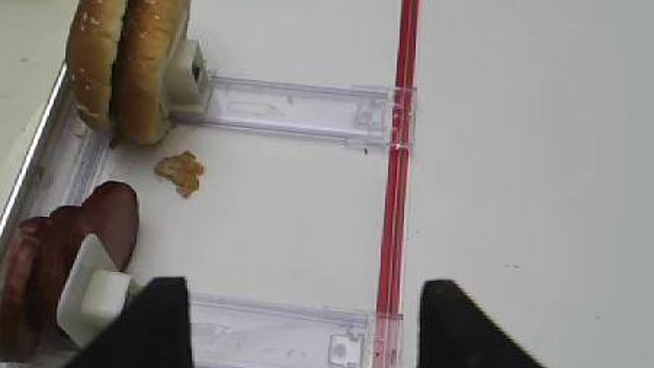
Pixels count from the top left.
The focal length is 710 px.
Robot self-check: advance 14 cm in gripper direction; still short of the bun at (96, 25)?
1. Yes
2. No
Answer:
1
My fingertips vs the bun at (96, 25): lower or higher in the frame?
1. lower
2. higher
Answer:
1
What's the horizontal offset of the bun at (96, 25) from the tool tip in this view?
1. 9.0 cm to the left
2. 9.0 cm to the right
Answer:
1
